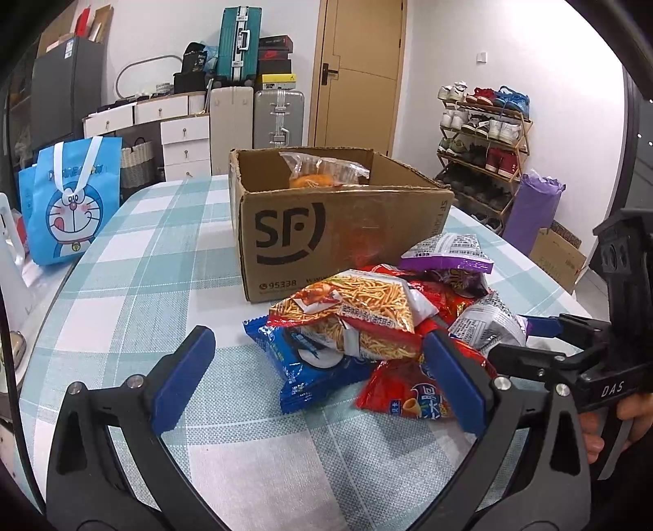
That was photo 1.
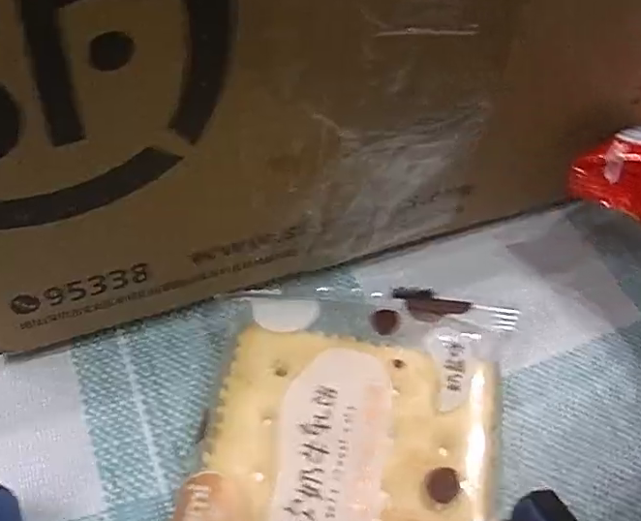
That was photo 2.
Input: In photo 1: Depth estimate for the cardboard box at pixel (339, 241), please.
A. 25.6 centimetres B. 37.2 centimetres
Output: A.
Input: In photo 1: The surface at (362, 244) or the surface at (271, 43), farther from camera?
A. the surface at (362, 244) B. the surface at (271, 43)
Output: B.
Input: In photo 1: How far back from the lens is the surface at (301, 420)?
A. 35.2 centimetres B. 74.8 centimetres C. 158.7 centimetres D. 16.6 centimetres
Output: D.
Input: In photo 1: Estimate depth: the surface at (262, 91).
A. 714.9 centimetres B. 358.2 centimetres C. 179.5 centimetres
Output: C.
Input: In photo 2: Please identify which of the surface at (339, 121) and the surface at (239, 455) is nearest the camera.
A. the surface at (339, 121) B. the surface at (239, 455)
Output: B.
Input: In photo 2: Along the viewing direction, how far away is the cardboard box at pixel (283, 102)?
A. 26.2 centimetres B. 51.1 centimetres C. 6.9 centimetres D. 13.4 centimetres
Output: D.
